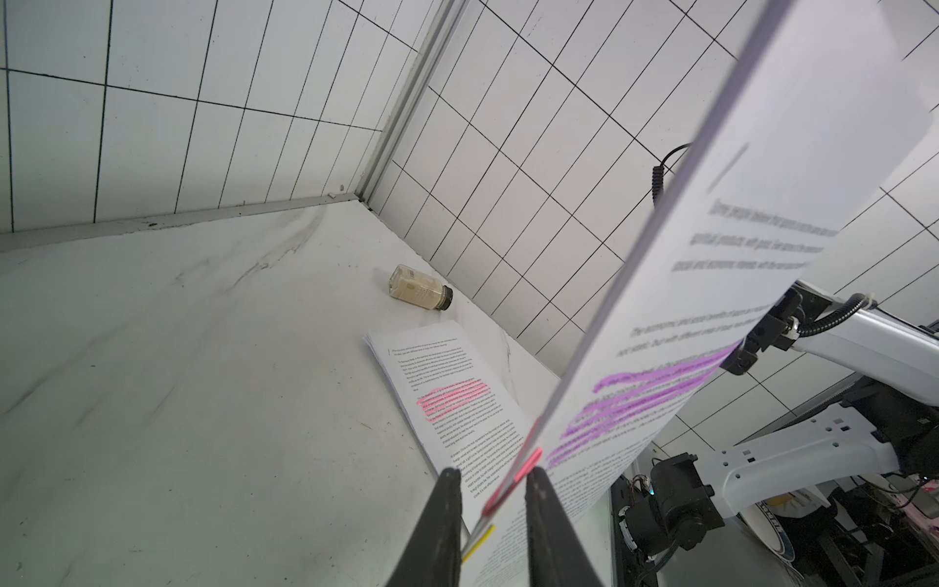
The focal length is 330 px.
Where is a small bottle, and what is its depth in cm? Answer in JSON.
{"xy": [421, 287], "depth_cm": 56.7}
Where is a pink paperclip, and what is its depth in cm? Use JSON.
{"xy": [530, 461], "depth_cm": 9.2}
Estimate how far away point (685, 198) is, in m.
0.058
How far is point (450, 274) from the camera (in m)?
0.789
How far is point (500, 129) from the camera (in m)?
0.663
